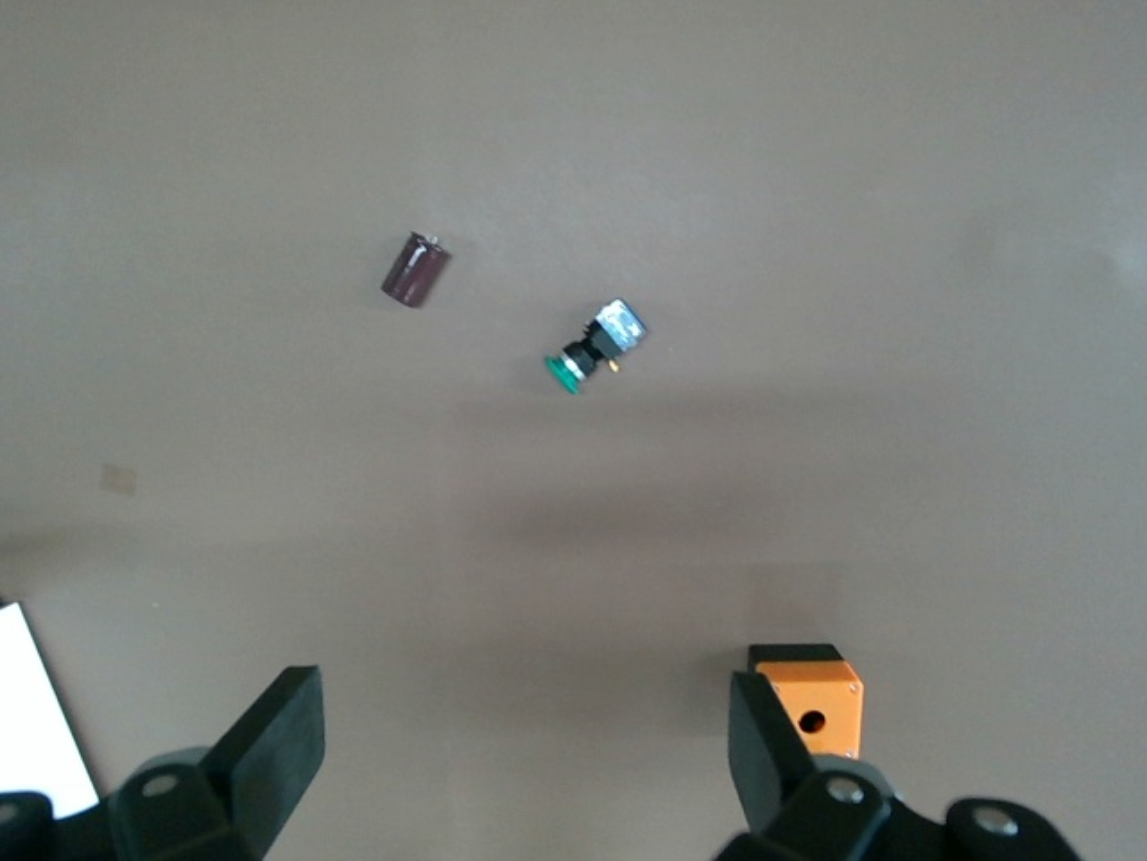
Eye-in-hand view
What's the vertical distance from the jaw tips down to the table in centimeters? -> 41.2 cm
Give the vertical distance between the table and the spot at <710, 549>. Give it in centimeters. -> 0.0 cm
